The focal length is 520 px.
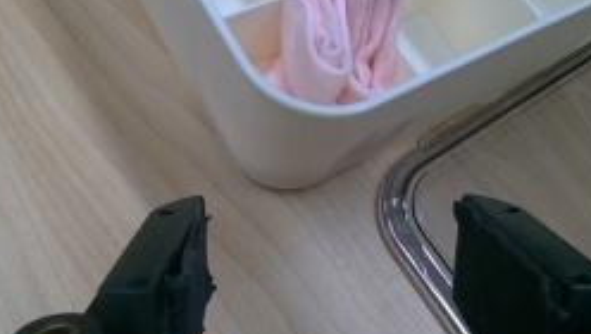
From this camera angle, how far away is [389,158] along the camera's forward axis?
226 millimetres

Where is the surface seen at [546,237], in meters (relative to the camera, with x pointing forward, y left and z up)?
(0.080, -0.039, -0.011)

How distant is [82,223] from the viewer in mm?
190

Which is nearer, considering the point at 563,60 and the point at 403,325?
the point at 403,325

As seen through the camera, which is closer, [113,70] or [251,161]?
[251,161]

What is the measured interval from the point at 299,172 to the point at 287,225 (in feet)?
0.087

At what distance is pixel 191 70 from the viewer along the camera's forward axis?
0.198 meters

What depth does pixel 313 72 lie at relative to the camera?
6.55 inches

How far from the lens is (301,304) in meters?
0.194

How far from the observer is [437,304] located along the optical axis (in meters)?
0.203

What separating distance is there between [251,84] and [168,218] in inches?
2.30

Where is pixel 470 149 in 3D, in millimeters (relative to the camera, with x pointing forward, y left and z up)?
(235, -79, 8)

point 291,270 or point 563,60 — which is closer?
point 291,270

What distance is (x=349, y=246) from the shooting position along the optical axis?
206 millimetres

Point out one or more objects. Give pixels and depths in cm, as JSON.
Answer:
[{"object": "rolled pink cloth", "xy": [344, 25], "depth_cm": 17.5}]

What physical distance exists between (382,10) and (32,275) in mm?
153

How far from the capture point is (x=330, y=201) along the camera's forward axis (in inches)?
8.37
